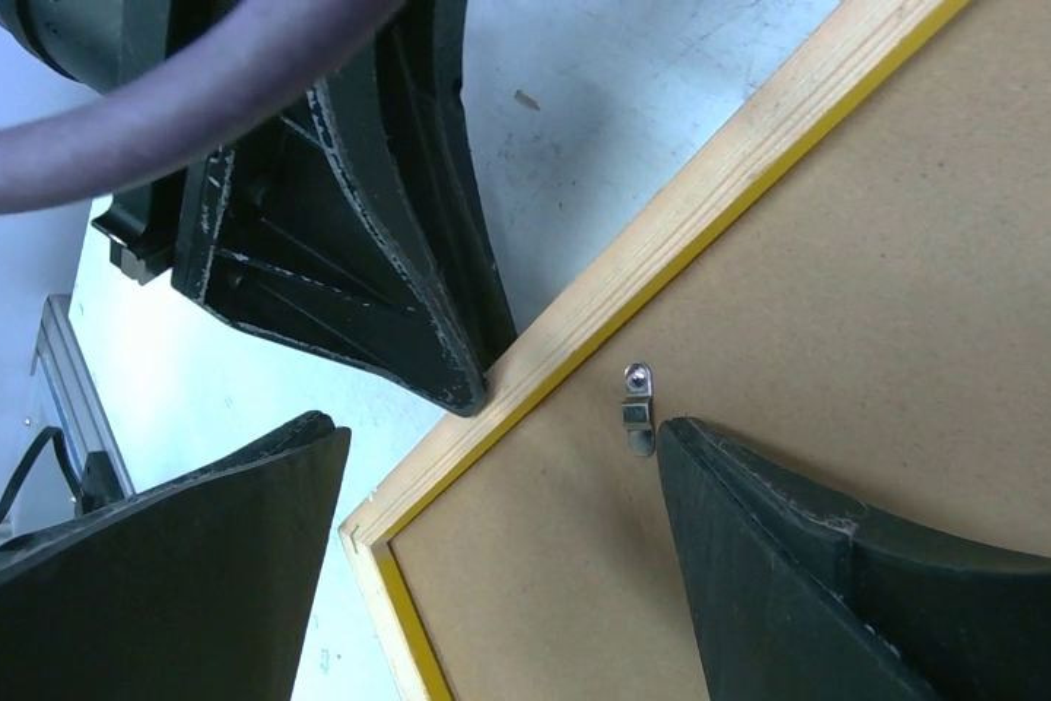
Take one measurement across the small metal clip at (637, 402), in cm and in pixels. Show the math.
Real span ≈ 2.3 cm
Edge pixels: (635, 364), (640, 454)
Span in pixels = √((640 − 635)² + (454 − 364)²) = 90 px
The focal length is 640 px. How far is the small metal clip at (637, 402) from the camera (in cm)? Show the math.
Depth = focal length × real span ÷ span in pixels = 640 × 2.3 ÷ 90 = 16.4 cm
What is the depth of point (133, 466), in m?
0.43
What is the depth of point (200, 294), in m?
0.16
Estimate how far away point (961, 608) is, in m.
0.05
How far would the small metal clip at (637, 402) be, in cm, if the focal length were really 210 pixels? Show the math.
Depth = focal length × real span ÷ span in pixels = 210 × 2.3 ÷ 90 = 5.4 cm
